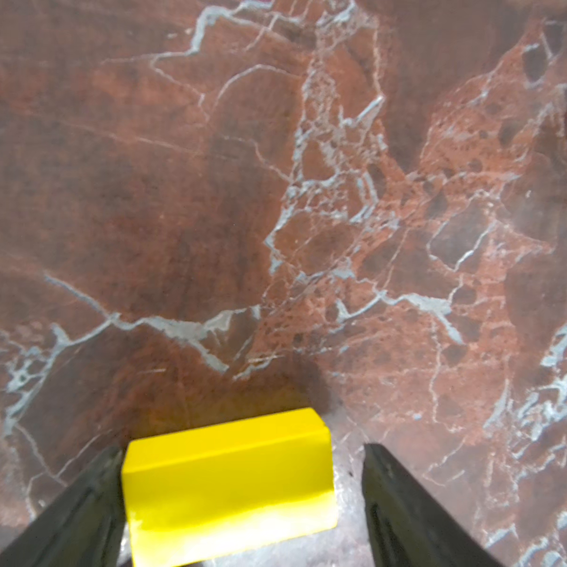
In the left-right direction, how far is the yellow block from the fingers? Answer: Left by 0.4cm.
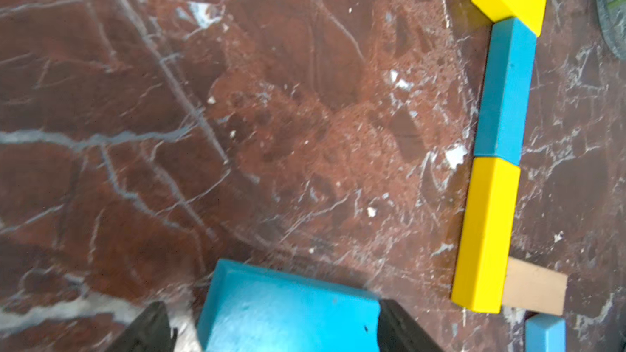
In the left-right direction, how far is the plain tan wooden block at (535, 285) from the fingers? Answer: Right by 19.1cm.
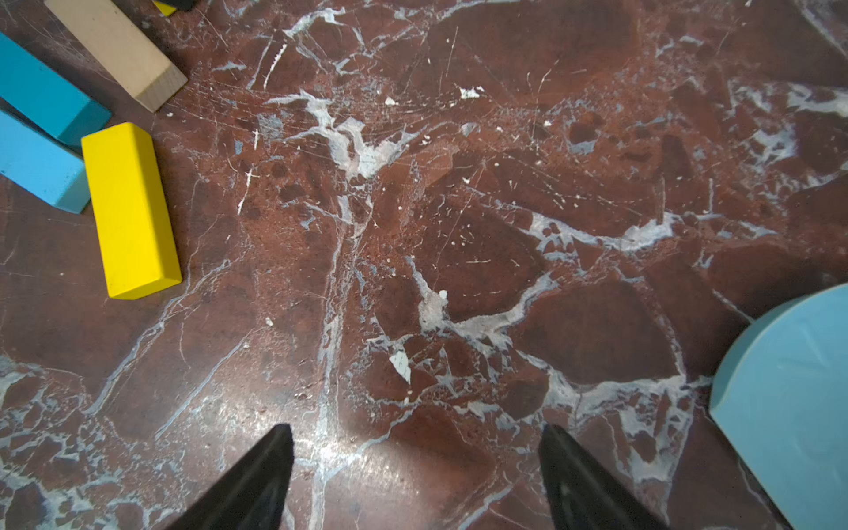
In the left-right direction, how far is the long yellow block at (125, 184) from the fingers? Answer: Left by 16.4cm.
